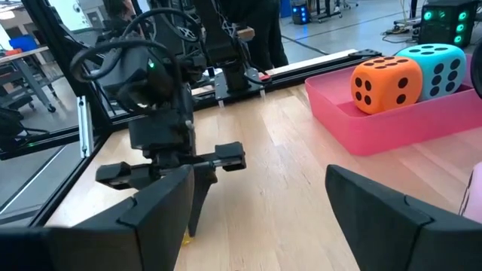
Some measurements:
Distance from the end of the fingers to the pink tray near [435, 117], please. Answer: 32.2 cm
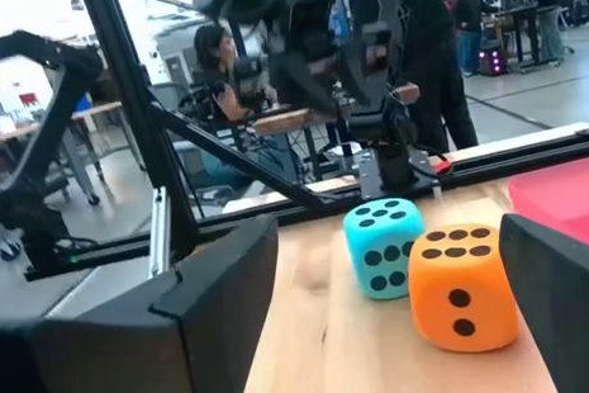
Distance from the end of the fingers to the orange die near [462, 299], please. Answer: 23.4 cm
